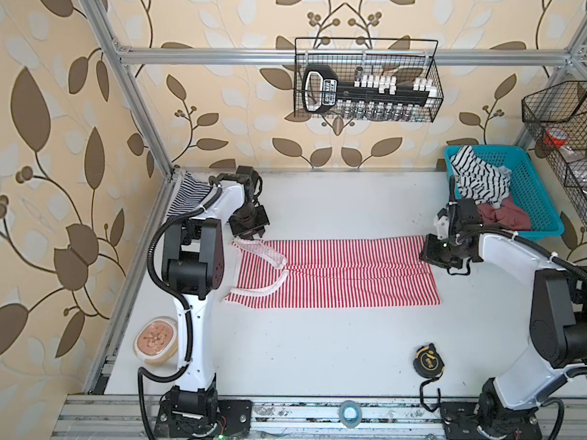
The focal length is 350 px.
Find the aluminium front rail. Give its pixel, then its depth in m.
(77, 420), 0.768 m
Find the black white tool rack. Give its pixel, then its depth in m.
(365, 96), 0.857 m
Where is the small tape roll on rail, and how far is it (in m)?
(350, 413), 0.765 m
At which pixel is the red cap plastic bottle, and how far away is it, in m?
(578, 162), 0.715 m
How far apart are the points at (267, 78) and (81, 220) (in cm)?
59.2
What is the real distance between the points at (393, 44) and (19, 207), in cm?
90.3
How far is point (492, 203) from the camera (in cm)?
107.7
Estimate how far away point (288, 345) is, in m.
0.860
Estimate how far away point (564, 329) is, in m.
0.475
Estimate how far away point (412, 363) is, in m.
0.828
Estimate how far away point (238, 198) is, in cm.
77.3
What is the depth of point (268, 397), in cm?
79.5
